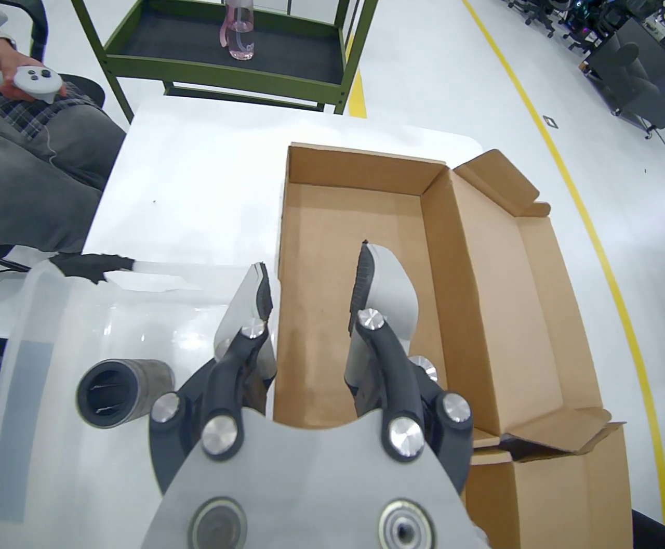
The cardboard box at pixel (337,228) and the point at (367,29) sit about 534 millimeters from each other.
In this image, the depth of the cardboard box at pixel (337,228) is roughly 342 millimeters.
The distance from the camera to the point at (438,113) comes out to 1439 millimeters.
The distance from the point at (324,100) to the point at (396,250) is 582 millimeters.
